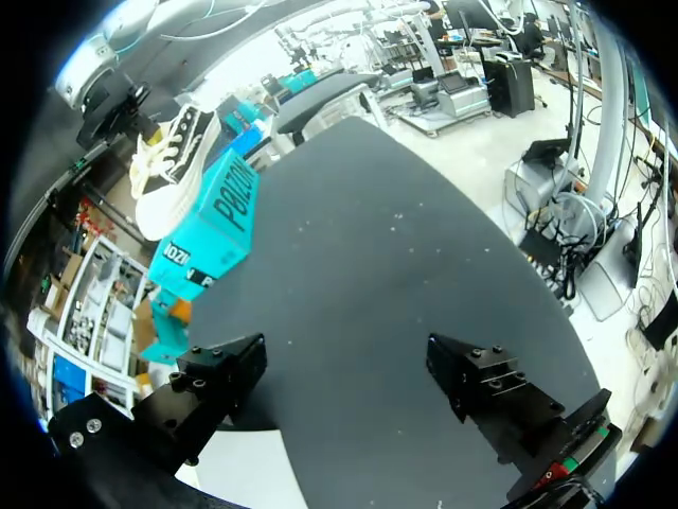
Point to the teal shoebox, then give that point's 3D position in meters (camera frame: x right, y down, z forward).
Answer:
(207,239), at (-0.293, -0.045, 0.408)

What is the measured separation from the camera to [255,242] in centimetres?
48.8

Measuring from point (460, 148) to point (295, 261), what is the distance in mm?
1580

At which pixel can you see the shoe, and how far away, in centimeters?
(175, 159), 19.9 centimeters

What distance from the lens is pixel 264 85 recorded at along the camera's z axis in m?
3.835

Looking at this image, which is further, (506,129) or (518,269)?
(506,129)

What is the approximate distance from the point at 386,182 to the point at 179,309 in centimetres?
181.9

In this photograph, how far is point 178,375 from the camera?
0.181ft

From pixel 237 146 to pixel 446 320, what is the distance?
158.2cm

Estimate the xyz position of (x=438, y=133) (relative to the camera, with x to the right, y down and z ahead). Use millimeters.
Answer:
(776, -1070, 1547)

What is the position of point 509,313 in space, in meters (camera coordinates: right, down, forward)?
(0.174, 0.056, 0.187)

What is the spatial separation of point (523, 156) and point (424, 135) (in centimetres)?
114.6

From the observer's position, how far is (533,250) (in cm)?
71.0

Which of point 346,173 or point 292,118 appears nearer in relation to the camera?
point 346,173

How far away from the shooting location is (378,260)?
0.999ft

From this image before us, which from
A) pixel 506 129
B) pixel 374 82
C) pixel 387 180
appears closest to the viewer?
pixel 387 180

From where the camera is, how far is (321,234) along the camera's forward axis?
38.9 cm

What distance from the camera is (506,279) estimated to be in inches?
8.08

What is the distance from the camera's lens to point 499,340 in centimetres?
17.9
